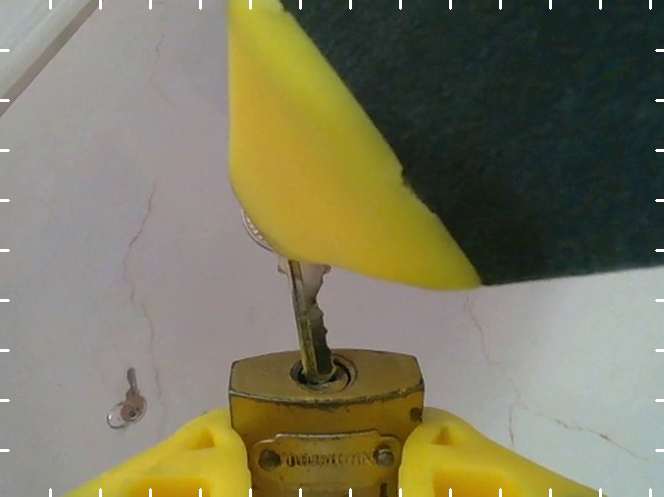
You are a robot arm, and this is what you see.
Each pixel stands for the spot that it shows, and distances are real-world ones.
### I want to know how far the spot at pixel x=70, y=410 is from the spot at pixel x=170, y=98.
23.1cm

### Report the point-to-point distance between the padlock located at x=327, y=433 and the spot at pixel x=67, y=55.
50.7cm

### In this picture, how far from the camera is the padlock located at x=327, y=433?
8.1cm

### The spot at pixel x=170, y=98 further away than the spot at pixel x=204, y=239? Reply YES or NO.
YES

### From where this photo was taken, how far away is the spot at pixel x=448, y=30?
4.1cm

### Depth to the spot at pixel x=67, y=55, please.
47.9cm

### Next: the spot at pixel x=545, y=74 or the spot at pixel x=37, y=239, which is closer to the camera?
The spot at pixel x=545, y=74

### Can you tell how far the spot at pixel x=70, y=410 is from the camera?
29.1cm

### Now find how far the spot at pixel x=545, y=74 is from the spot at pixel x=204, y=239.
29.8cm

